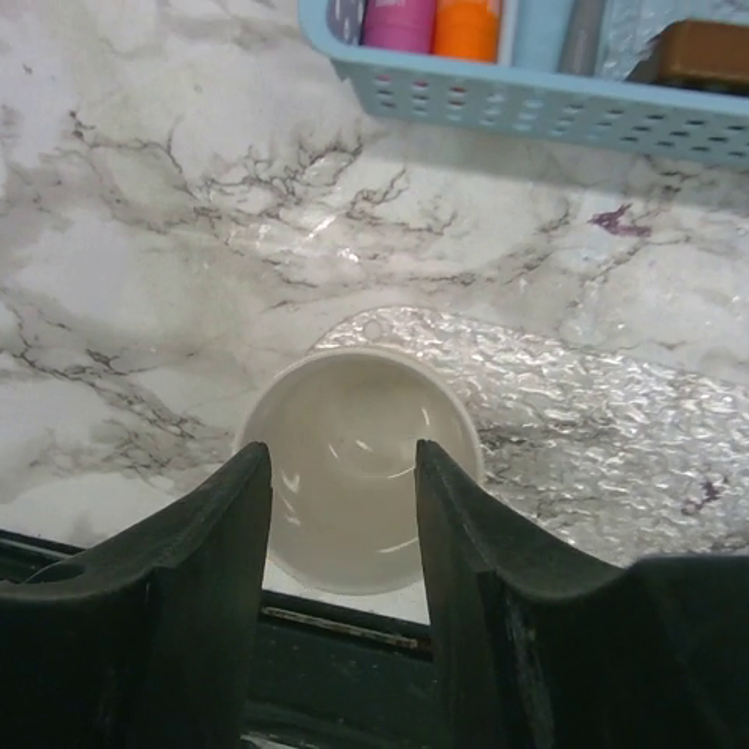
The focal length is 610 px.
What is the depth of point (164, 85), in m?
0.299
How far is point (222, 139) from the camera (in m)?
0.298
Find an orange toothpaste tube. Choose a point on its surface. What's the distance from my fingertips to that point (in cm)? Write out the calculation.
Where the fingertips would meet: at (342, 459), depth ≈ 14.9 cm
Orange toothpaste tube: at (467, 24), depth ≈ 25.4 cm
Ahead = object depth − fingertip depth = 25.4 − 14.9 = 10.5 cm
Right of the fingertips ≈ 4.8 cm
Down from the fingertips ≈ -16.8 cm
Straight-line distance = √(ahead² + right² + down²) = √(10.5² + 4.8² + (-16.8)²) = 20.4 cm
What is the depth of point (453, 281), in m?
0.291
